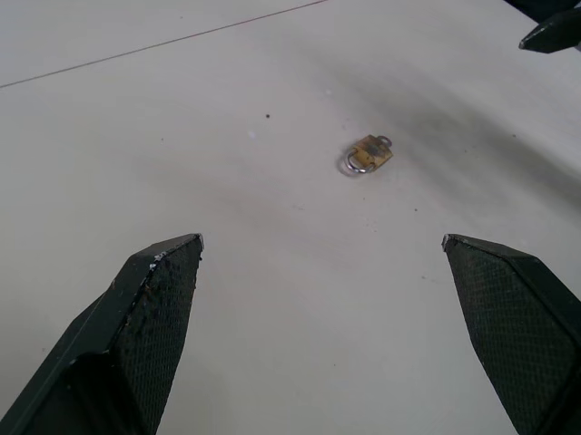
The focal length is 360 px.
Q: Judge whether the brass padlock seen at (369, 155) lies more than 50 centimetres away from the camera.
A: Nope
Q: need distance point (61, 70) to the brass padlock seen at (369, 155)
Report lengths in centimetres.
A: 20.0 centimetres
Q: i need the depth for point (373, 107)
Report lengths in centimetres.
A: 27.8 centimetres
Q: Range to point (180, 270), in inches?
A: 3.3 inches
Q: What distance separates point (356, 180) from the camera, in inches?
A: 9.1 inches
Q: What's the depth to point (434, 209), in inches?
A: 9.2 inches
